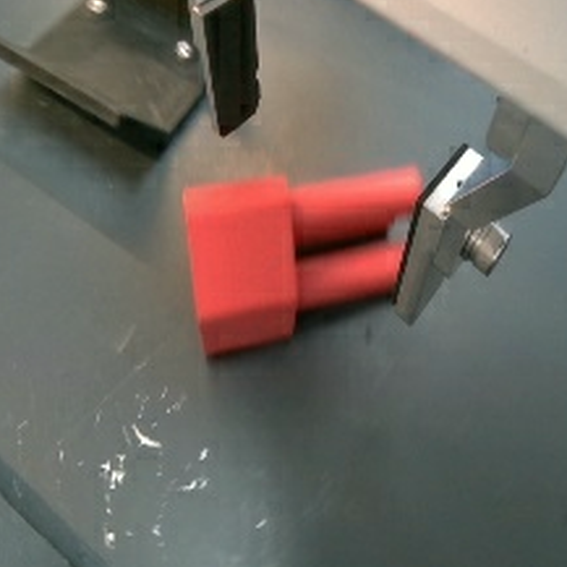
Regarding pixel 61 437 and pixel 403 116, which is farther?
pixel 403 116

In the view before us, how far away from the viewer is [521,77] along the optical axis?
0.060 metres

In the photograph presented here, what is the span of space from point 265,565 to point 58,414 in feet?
0.329

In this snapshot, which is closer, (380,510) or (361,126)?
(380,510)

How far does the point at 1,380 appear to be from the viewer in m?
0.185

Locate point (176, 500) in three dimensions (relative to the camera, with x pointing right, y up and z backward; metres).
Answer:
(-0.042, -0.064, -0.163)

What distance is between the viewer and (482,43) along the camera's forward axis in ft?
0.203

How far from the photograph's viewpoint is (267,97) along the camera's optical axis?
0.255m

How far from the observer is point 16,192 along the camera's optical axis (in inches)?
9.00

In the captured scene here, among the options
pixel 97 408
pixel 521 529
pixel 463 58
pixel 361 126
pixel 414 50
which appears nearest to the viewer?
pixel 463 58

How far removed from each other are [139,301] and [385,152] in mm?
148

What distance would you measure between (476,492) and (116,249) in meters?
0.187

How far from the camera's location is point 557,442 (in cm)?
16.7

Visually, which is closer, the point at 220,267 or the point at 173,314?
the point at 220,267

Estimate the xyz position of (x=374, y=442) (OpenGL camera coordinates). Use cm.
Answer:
(3.8, -5.0, -17.0)

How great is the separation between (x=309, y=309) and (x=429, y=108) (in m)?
0.132

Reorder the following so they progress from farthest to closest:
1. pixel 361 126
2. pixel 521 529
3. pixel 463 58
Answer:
pixel 361 126, pixel 521 529, pixel 463 58

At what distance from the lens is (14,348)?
0.626 feet

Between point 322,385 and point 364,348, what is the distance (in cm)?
2.4

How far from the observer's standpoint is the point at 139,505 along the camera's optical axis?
0.163 meters

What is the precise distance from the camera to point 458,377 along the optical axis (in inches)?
7.08

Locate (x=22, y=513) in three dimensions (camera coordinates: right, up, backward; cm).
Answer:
(-10.2, -6.8, -16.3)

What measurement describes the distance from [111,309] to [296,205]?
0.099 meters
